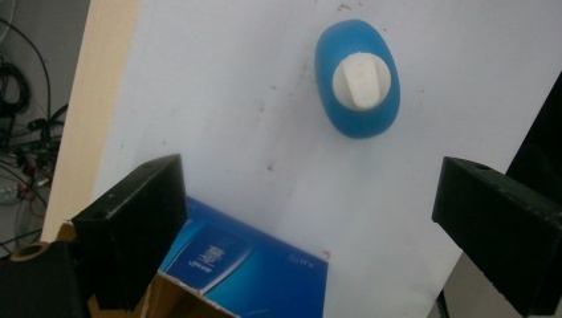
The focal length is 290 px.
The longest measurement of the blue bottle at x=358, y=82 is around 0.08m.
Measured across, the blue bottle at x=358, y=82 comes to 0.05m.
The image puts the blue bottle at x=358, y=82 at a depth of 0.16m.
